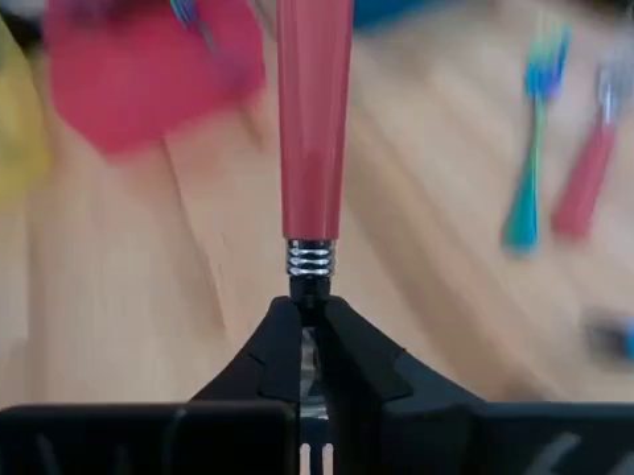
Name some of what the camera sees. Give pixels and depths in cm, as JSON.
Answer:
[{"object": "red handle", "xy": [316, 120], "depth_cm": 9.4}]

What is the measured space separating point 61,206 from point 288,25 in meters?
0.34

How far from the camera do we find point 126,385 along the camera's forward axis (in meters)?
0.26

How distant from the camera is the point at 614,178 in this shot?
29.5 centimetres

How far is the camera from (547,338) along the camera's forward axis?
0.25m

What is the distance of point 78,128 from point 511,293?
1.121 ft

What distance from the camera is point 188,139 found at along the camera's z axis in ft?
1.24

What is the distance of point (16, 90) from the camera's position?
15.36 inches

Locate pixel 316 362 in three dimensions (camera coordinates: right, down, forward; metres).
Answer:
(0.000, 0.028, 0.096)

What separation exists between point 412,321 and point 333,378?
0.594 feet

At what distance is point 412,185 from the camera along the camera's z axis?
314 millimetres

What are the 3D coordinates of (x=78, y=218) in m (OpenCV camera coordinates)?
(-0.203, -0.016, 0.344)

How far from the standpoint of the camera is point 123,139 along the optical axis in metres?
0.36

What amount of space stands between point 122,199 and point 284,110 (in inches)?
11.75

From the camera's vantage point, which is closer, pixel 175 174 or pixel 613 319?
pixel 613 319

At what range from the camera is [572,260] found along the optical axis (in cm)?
26.8

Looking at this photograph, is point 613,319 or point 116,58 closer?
point 613,319

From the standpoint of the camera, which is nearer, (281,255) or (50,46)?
(281,255)
